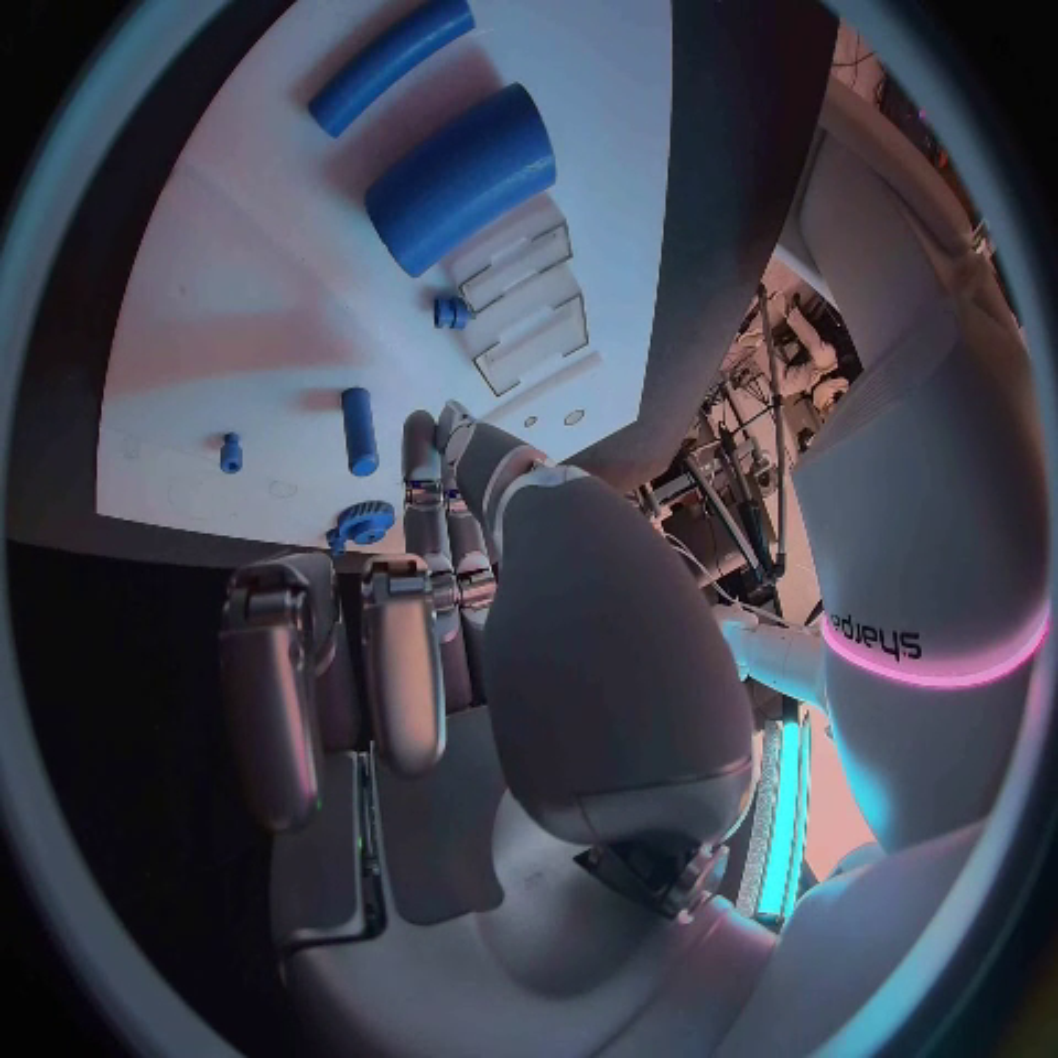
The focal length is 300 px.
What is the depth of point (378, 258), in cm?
9.4
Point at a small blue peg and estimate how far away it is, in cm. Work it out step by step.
Position in the image: (360, 433)
Opposite edges: (353, 388), (365, 477)
Apparent size = √((365 − 353)² + (477 − 388)²) = 90 px
Physical size ≈ 4.1 cm
Depth = focal length × physical size ÷ apparent size = 300 × 4.1 ÷ 90 = 13.7 cm
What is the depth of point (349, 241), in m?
0.082
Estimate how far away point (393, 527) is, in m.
0.338
